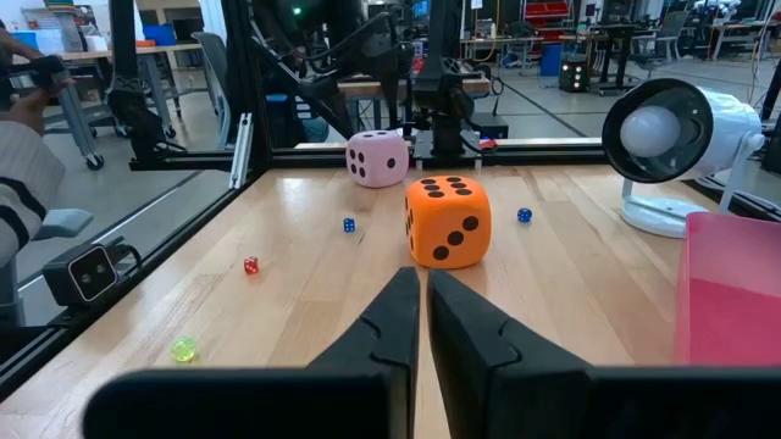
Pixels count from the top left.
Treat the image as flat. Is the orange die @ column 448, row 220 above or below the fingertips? above
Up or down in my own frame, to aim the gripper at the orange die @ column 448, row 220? down
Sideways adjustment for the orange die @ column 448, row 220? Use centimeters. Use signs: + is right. +4.9
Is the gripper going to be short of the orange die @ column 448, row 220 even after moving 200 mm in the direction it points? yes
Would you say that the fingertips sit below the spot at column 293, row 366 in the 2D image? no
